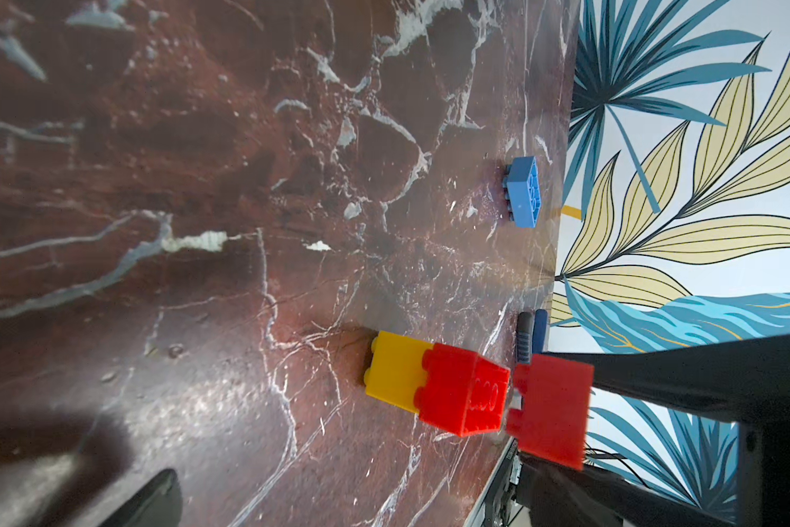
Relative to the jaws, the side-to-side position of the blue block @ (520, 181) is 6.1 in right.
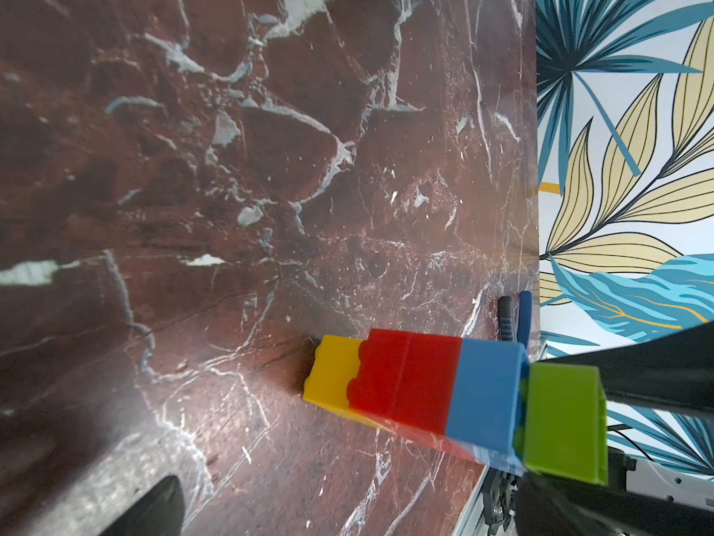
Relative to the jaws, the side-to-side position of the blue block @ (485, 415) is 1.6 in right.
